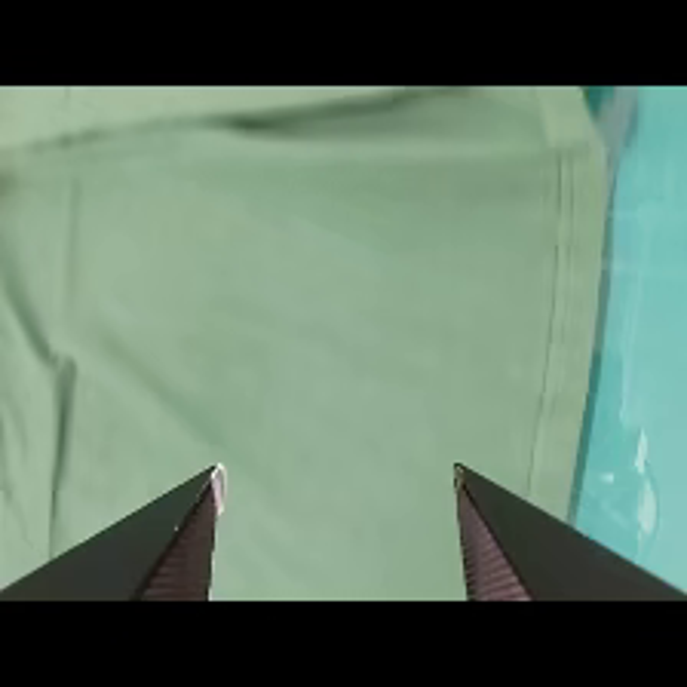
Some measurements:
### Depth comparison between the spot at (219, 559) and the spot at (522, 280): which is farther?
spot at (219, 559)

### Camera-to-spot at (231, 299) range in inches? A rough figure will do. Digits only.
18

### Give the depth of the spot at (326, 341) relative to the camera. [inches] A rough figure will do. Digits only.
17

### depth of the spot at (253, 351)
[inches] A rough figure will do. Digits only.
18

### The spot at (501, 222) and the spot at (90, 292): which of them is farther from the lens?
spot at (90, 292)

